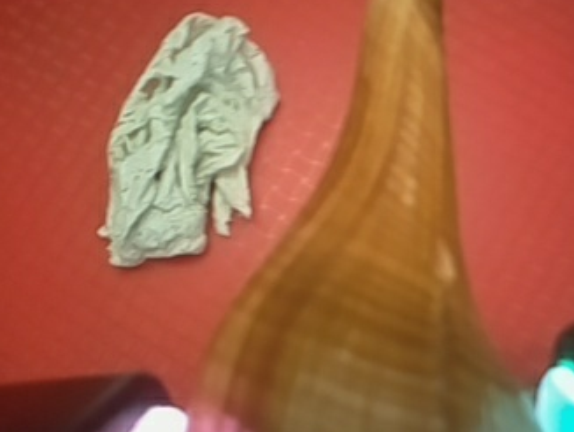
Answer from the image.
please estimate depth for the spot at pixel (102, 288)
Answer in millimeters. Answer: 225
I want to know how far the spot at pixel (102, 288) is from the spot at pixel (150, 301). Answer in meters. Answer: 0.019
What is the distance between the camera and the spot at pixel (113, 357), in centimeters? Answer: 22.0
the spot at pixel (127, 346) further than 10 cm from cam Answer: Yes
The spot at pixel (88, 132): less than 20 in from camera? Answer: Yes
